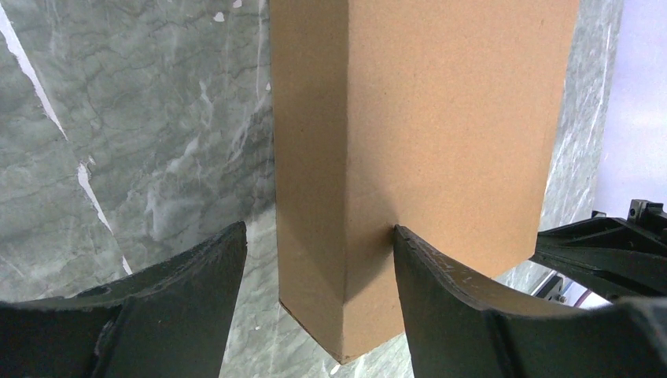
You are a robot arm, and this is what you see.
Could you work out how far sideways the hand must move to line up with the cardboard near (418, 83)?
4.0 cm right

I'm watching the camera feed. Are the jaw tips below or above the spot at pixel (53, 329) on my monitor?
above

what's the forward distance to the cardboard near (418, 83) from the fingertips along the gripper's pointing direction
4.0 cm

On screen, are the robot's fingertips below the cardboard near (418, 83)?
yes

